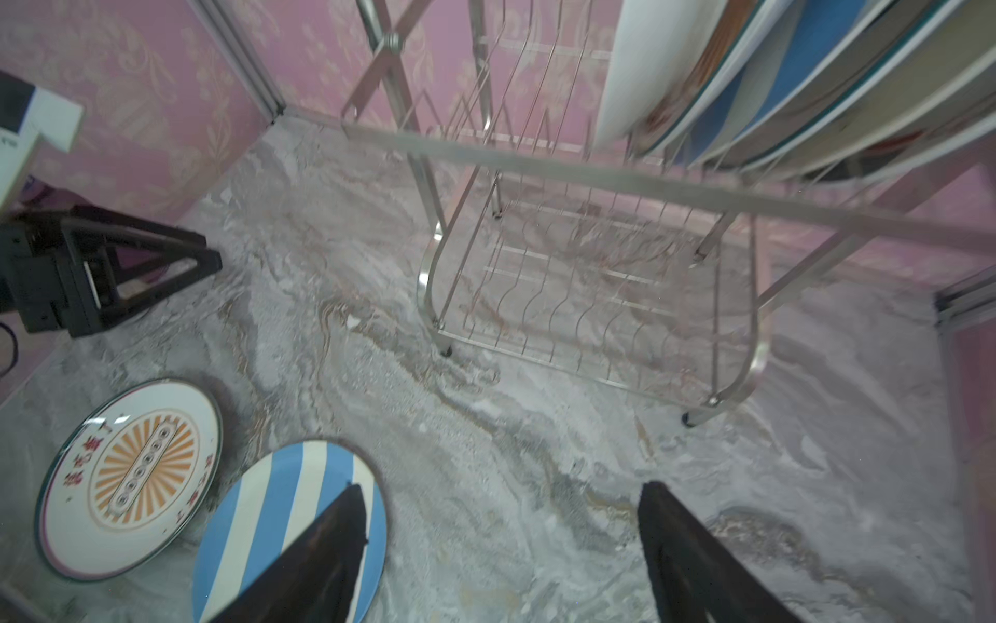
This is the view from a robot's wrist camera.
Align with the blue-white striped plate near <288, 487>: left or right? Answer: left
Forward distance along the approach axis, fingertips to the blue-white striped plate near <288, 487>? (in centimeters) Answer: 21 centimeters
